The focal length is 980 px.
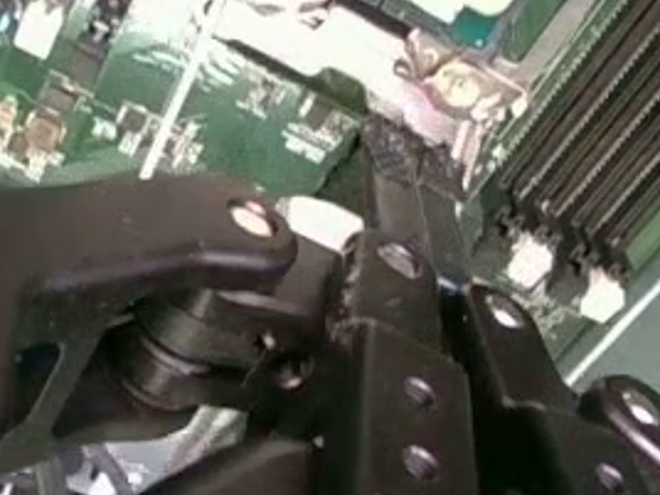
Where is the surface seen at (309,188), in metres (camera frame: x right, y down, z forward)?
(-0.005, -0.014, 0.225)

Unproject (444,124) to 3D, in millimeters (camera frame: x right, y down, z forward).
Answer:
(25, -27, 213)

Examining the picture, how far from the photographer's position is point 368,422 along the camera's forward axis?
0.084 metres

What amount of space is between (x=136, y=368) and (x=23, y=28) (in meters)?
0.101

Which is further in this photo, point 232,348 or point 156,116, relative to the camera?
point 156,116

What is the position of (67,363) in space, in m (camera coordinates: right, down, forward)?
(-0.026, 0.011, 0.096)

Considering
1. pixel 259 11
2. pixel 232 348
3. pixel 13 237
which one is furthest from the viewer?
pixel 259 11

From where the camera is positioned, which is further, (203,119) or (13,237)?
(203,119)

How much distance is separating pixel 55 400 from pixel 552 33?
0.465ft

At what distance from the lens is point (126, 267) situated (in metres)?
0.095

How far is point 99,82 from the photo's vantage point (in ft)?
0.690

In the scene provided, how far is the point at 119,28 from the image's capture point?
20.0cm

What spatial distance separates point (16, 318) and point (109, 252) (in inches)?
0.64

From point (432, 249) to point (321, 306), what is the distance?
0.031 metres

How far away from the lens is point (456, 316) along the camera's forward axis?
131mm

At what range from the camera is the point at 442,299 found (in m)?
0.135

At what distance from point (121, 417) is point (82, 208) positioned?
0.078 feet

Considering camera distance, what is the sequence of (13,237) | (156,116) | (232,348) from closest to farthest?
1. (13,237)
2. (232,348)
3. (156,116)

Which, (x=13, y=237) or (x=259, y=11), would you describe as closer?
(x=13, y=237)

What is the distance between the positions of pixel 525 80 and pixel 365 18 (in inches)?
1.46

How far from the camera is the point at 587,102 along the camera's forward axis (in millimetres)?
209

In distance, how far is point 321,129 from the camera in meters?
0.217

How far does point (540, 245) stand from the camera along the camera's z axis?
21.6 centimetres
